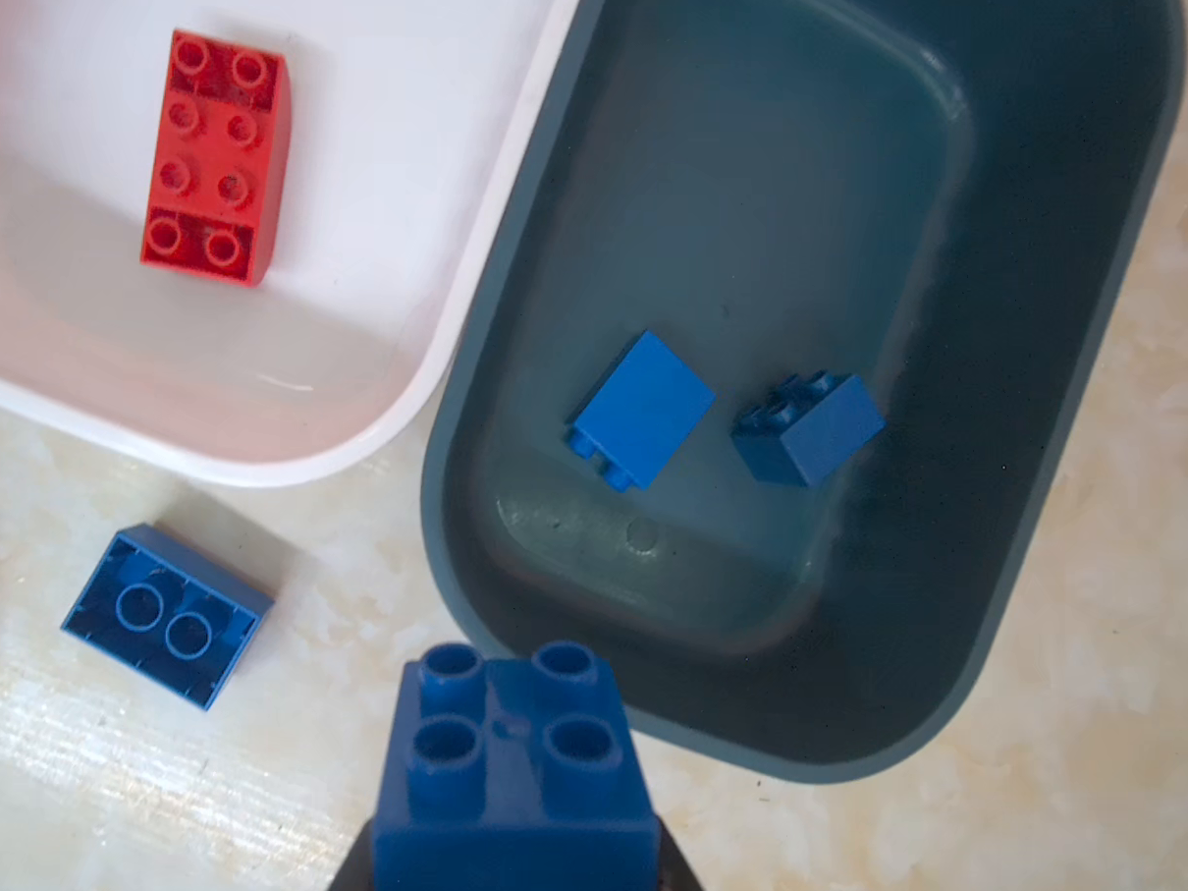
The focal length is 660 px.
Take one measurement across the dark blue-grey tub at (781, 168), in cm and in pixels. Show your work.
Actual span ≈ 16.6 cm
Opposite edges: (506, 202), (1086, 385)
Apparent span = √((1086 − 506)² + (385 − 202)²) = 608 px
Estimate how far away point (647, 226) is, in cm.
22.9
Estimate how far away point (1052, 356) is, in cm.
19.0
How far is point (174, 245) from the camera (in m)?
0.20
